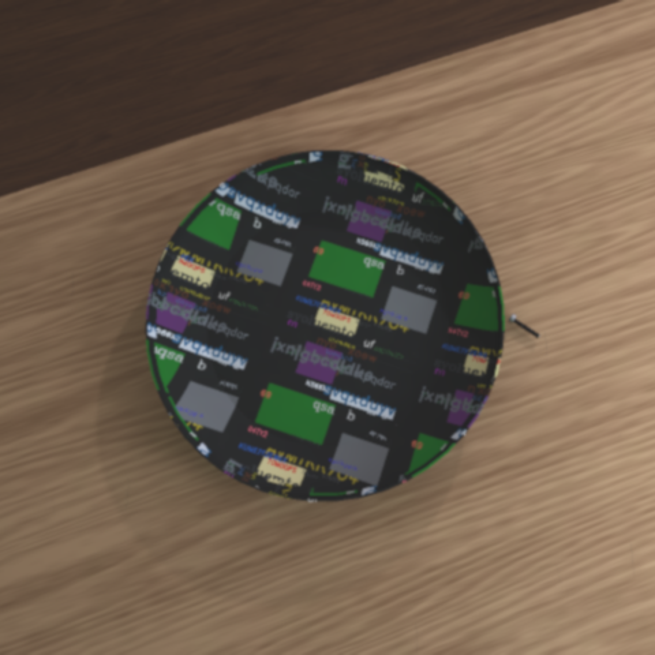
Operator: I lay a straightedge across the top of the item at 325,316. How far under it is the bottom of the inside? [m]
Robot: 0.027
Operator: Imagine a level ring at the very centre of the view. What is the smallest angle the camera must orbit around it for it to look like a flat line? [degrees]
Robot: 78
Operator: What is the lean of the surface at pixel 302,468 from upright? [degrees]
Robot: 60
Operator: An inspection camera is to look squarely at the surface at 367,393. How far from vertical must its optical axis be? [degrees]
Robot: 0
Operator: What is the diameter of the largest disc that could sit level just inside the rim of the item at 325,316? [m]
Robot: 0.248
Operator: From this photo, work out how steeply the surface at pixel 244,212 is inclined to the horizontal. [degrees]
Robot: 30
